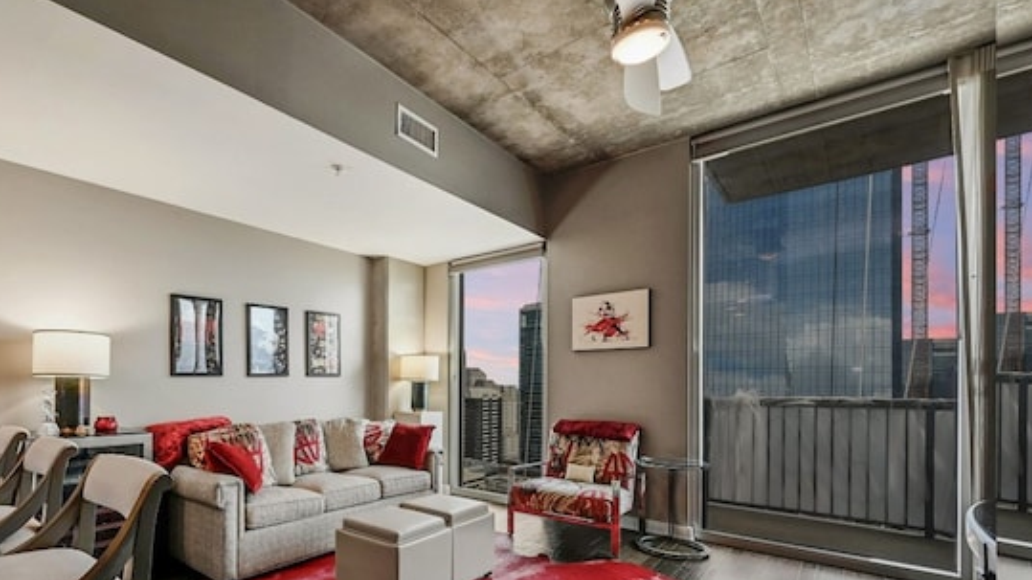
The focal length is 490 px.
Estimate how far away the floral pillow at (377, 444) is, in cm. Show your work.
Endpoints: (377, 420), (377, 463)
Real span ~ 36.7 cm
Span in pixels = 463 - 420 = 43 px
Depth = focal length * real span / span in pixels = 490 * 36.7 / 43 = 418.2 cm
